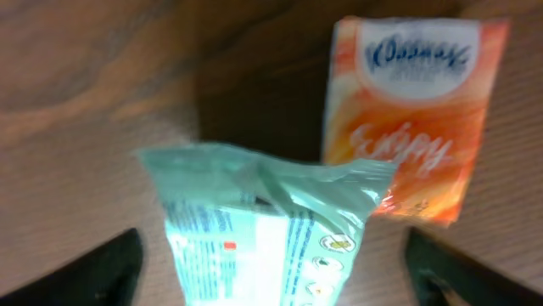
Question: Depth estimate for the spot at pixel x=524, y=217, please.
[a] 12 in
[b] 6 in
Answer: b

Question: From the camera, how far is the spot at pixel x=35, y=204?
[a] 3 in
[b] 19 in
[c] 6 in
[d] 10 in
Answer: c

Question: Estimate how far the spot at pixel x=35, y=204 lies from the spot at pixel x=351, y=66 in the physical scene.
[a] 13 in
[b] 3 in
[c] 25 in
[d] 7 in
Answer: d

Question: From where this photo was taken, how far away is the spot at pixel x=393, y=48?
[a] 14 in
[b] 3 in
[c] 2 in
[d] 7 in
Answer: b

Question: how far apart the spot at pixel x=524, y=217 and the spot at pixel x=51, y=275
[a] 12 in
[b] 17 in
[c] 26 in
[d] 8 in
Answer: d

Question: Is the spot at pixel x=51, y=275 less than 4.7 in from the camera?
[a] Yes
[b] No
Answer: a

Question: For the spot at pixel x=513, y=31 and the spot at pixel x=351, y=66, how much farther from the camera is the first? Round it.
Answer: 1 in

